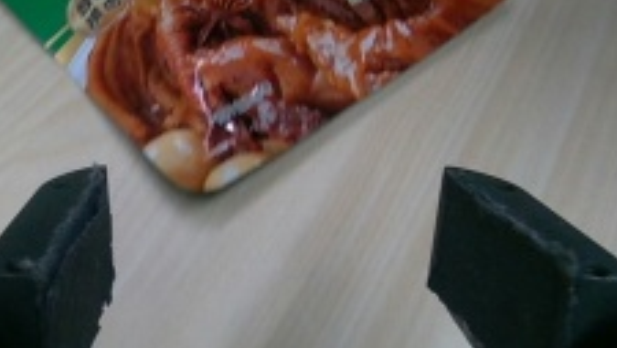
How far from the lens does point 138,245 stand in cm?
16.9

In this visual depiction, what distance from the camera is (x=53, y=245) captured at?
0.071 meters

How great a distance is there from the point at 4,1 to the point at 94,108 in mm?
65

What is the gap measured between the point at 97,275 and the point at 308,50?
0.142 m

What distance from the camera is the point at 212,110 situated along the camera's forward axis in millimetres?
190

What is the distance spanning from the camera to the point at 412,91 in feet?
0.713

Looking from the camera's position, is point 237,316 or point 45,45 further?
point 45,45

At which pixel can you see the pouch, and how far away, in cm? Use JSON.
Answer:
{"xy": [245, 9], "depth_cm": 21.6}

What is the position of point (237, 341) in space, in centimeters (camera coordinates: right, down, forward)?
(-1.9, 4.5, 15.8)

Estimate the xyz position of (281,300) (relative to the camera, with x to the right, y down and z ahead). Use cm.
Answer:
(-0.8, 3.5, 16.6)

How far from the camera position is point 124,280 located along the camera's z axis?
16.3 cm

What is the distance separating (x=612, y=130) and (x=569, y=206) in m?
0.039

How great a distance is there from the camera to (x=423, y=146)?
203 millimetres

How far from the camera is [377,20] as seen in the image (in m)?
0.227

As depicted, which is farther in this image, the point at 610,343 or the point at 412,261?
the point at 412,261

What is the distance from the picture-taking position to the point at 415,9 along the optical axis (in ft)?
0.770

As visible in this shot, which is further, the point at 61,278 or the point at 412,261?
the point at 412,261

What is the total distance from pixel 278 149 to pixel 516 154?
7.9 cm
